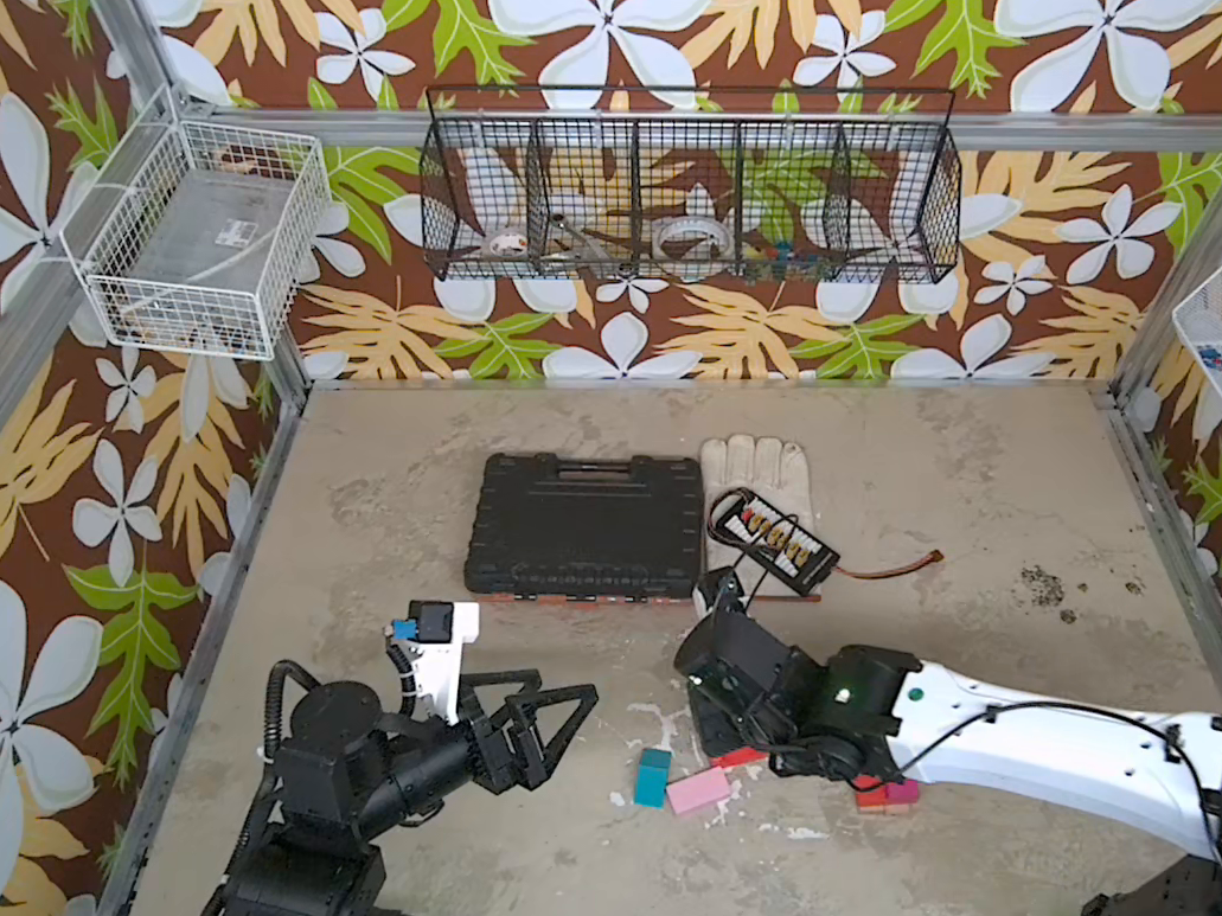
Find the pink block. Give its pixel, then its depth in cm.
(704, 788), 86.7 cm
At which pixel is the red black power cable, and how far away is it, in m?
(936, 556), 1.046 m
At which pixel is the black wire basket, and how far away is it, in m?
(640, 181), 0.982 m
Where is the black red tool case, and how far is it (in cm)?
(541, 529), 101.2 cm
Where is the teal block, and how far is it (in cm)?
(650, 789), 86.9 cm
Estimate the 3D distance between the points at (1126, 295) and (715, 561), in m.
0.659
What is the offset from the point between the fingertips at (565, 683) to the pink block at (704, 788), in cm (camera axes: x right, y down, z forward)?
12.1, 14.1, 14.9
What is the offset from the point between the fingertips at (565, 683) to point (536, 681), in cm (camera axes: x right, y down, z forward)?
-3.0, 0.8, 3.7
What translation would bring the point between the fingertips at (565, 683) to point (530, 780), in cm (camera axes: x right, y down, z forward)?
-1.4, 4.6, -9.6
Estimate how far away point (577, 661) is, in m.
0.976
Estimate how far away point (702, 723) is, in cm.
71.6
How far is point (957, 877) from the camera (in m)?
0.829
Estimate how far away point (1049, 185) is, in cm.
102.0
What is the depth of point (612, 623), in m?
0.986
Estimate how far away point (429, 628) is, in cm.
64.5
